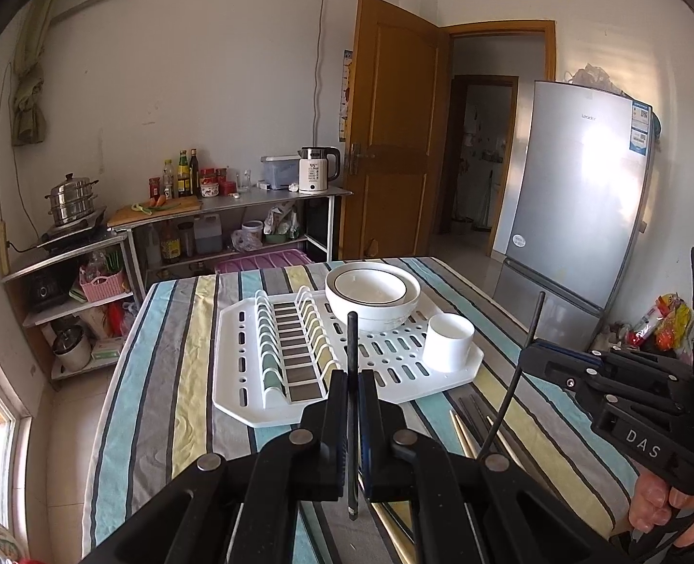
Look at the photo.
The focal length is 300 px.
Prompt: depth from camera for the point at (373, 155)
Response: ~1.61 m.

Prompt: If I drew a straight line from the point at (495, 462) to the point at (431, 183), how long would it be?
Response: ~2.12 m.

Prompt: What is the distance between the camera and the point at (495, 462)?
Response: ~0.06 m.

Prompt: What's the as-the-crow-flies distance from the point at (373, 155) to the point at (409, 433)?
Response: ~1.72 m.

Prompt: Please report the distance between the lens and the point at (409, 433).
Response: ~0.08 m.

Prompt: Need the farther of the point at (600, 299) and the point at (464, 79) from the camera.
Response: The point at (464, 79).

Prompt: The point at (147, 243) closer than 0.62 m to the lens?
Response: No.

